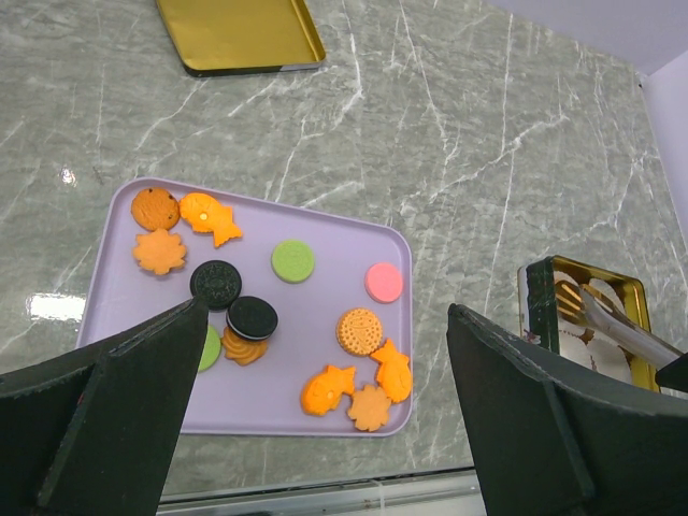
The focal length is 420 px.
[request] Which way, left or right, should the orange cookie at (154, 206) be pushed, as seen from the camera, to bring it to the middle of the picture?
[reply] right
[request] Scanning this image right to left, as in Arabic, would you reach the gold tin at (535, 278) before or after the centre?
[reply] before
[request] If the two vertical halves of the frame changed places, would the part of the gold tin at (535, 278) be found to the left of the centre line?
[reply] yes
